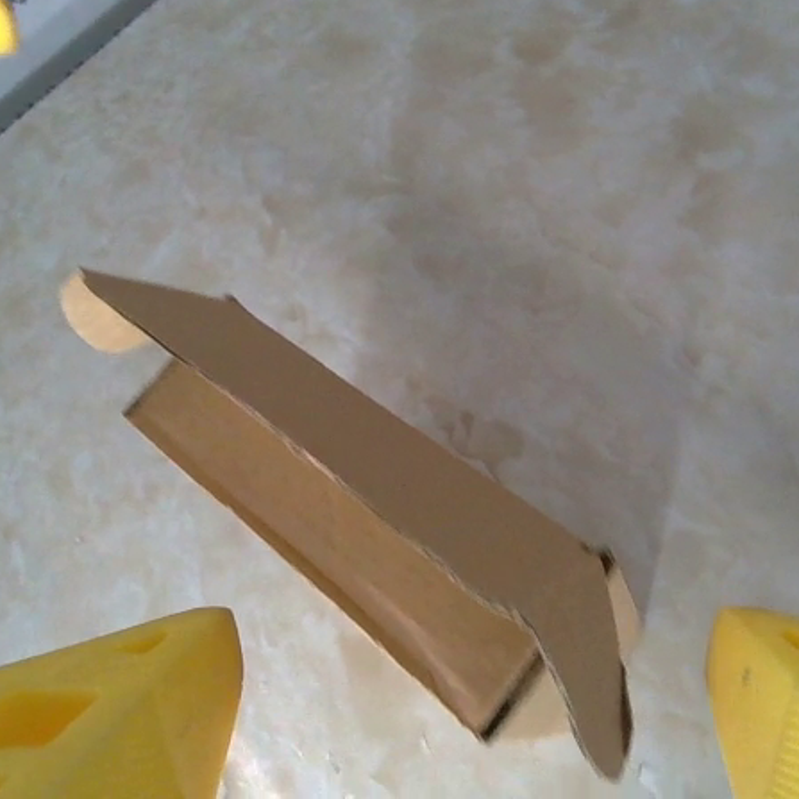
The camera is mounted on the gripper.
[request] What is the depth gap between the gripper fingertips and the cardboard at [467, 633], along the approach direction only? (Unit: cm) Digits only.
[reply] 5.4
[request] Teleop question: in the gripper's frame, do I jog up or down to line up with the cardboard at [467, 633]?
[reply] down
